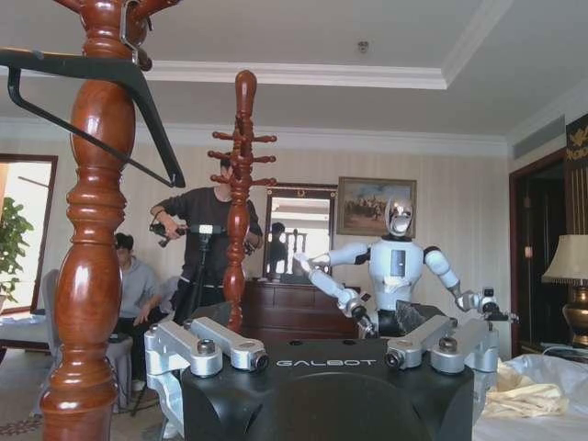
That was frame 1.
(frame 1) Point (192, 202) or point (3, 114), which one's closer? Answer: Point (192, 202) is nearer the lens.
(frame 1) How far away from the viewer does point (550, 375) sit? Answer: Depth: 1.48 m.
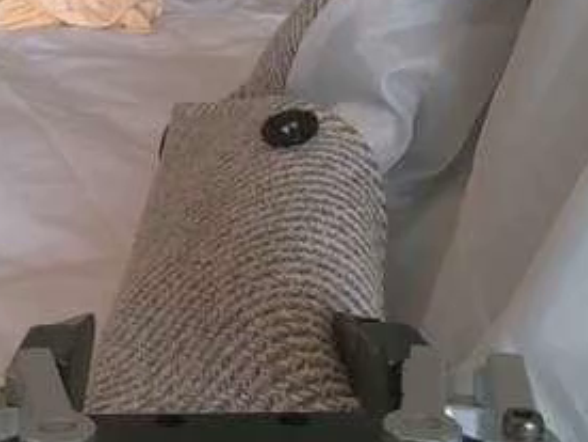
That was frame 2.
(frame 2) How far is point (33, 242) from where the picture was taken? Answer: 0.54 m from the camera.
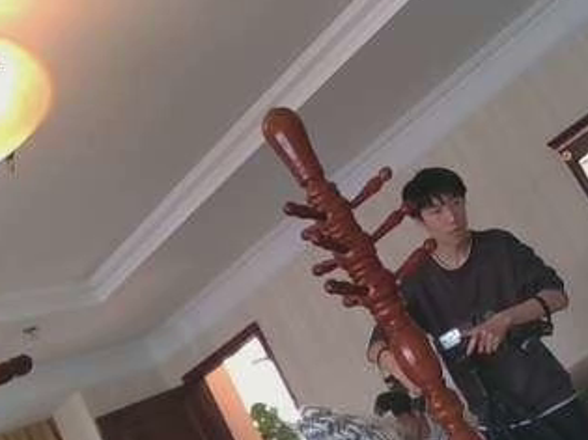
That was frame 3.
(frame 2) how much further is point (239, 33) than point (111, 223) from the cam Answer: It's 0.62 m deeper.
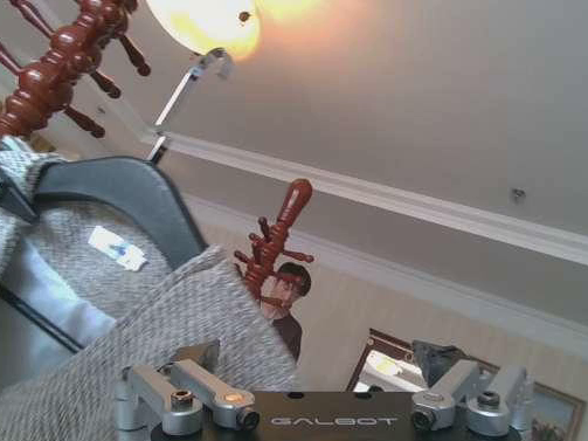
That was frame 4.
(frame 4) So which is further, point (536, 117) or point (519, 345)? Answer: Point (519, 345) is further away.
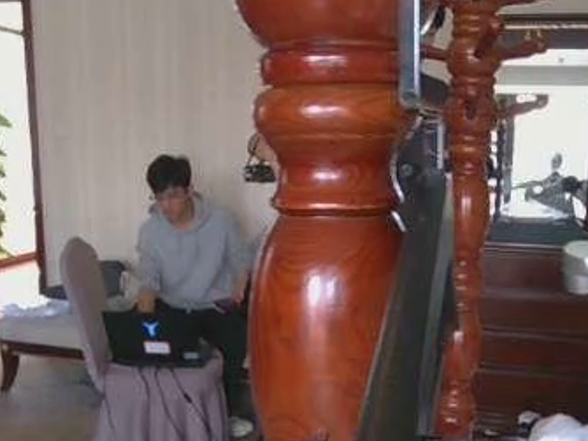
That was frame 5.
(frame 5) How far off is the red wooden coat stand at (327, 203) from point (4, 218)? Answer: Close to 4.79 m.
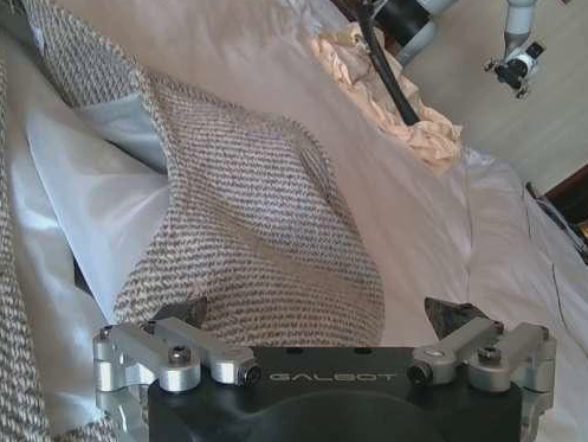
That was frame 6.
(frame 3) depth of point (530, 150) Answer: About 3.69 m.
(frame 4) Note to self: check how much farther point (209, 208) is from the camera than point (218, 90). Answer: 1.83 m.
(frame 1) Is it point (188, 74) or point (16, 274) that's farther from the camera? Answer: Point (16, 274) sits farther back.
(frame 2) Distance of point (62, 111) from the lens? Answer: Looks like 0.76 m.
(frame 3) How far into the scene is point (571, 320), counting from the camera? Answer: 3.55 m or so.
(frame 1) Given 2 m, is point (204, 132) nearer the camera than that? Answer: No.
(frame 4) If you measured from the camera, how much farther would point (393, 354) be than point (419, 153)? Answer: Point (393, 354) is 0.90 m farther back.
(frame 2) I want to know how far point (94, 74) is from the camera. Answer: Its depth is about 0.93 m.
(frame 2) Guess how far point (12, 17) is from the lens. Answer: Roughly 1.14 m.
